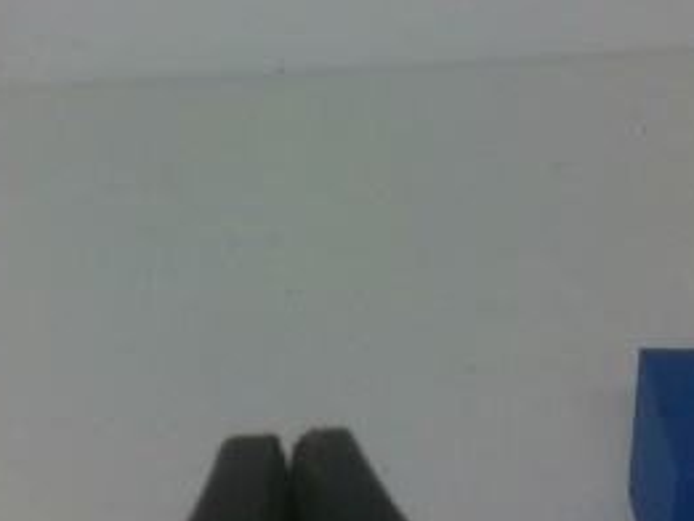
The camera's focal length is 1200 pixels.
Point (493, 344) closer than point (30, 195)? Yes.
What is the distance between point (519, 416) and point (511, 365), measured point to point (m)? 0.026
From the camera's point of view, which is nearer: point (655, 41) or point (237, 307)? point (237, 307)
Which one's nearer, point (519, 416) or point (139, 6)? point (519, 416)
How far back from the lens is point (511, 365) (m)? 0.406
